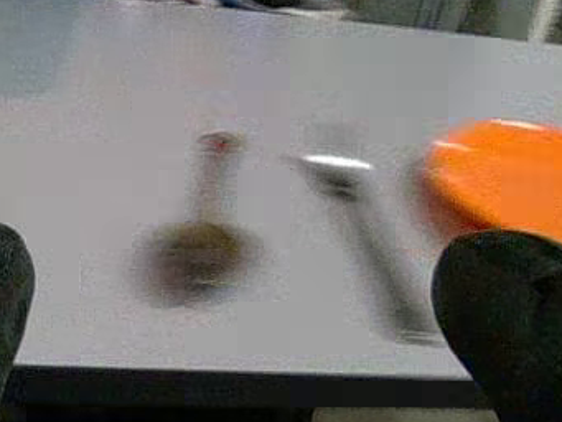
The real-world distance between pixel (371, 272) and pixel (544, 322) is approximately 8.2 inches.
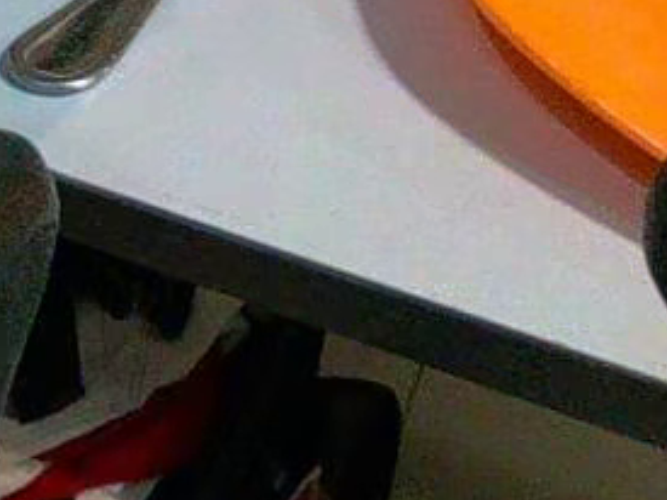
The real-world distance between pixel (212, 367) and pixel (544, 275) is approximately 23.9 inches.
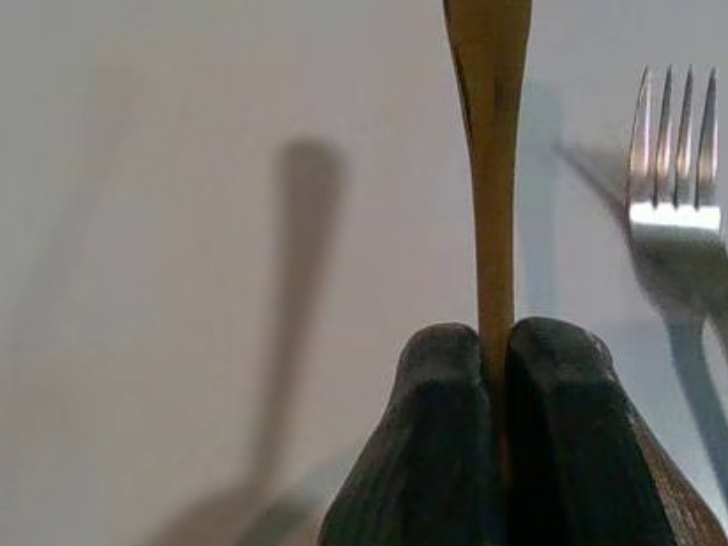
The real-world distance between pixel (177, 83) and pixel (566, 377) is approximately 6.1 inches.
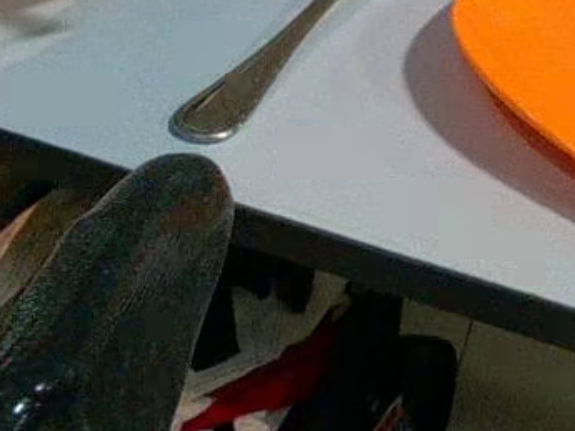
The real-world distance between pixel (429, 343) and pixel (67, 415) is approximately 31.9 inches.
